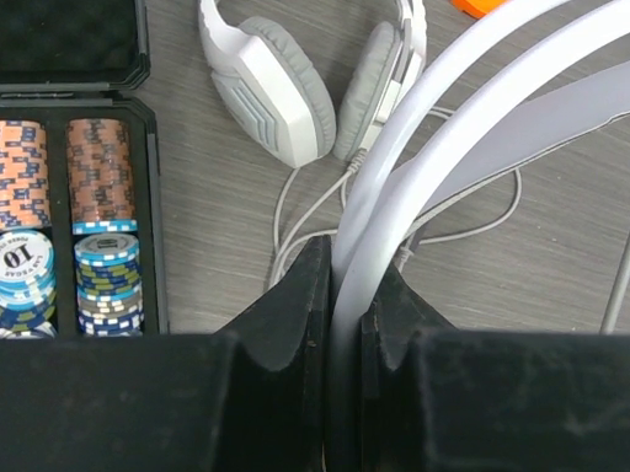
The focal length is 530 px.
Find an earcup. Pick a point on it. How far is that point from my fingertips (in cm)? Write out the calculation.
Where the fingertips would meet: at (342, 256), depth ≈ 14.9 cm
Earcup: at (361, 100), depth ≈ 38.5 cm
Ahead = object depth - fingertip depth = 38.5 - 14.9 = 23.6 cm
Right of the fingertips ≈ 0.9 cm
Down from the fingertips ≈ -8.5 cm
Distance = sqrt(ahead^2 + right^2 + down^2) = sqrt(23.6^2 + 0.9^2 + (-8.5)^2) = 25.1 cm
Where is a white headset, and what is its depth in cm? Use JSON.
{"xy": [270, 85], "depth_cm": 35.8}
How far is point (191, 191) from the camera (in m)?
0.427
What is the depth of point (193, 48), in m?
0.439
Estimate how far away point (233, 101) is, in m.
0.383
